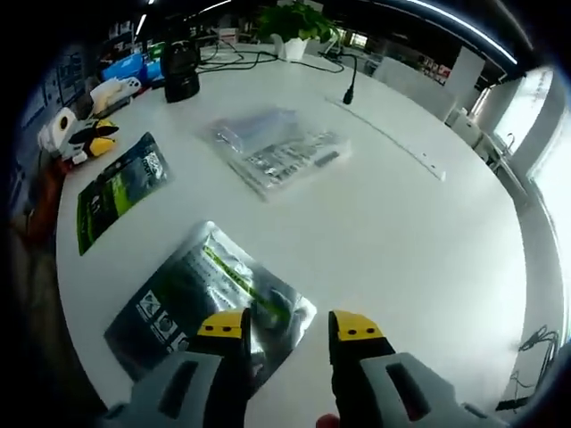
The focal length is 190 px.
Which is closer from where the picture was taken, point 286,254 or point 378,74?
point 286,254

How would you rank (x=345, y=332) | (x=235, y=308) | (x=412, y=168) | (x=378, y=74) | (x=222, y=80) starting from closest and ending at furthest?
(x=345, y=332), (x=235, y=308), (x=412, y=168), (x=222, y=80), (x=378, y=74)

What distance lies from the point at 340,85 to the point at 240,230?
52.7 cm

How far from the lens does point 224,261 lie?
0.442ft

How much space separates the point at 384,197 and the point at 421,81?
915mm

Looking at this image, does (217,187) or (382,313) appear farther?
(217,187)

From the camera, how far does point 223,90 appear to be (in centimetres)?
31.5

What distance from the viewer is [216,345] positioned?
6.1 cm

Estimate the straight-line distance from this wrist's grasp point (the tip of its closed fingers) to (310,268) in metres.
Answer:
0.025

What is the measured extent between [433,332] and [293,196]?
199mm

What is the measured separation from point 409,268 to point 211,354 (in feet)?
0.584

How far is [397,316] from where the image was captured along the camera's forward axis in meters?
0.132

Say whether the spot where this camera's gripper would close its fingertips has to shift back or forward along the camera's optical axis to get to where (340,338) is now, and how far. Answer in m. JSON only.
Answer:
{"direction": "back", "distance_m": 0.058}

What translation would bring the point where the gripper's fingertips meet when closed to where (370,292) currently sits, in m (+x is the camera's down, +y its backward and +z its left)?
(0.005, -0.014, -0.051)

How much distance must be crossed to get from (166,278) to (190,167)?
0.125m

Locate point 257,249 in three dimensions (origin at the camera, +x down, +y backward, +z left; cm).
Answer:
(2.3, -14.7, 3.1)

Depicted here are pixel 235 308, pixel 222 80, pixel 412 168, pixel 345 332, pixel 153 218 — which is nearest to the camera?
pixel 345 332

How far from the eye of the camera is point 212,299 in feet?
0.386

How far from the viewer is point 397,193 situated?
21.2 centimetres

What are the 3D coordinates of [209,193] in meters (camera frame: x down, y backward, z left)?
(-0.026, -0.168, 0.084)

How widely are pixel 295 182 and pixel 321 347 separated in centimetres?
15.3

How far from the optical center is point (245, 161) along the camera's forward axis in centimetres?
19.3

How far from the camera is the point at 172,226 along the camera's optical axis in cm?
14.3

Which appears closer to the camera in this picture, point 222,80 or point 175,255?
point 175,255

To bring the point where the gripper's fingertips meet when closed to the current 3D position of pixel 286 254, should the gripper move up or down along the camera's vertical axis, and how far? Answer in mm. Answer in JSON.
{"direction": "up", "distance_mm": 27}

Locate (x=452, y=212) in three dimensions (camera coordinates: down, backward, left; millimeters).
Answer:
(-11, -220, -244)

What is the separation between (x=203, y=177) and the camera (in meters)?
0.177
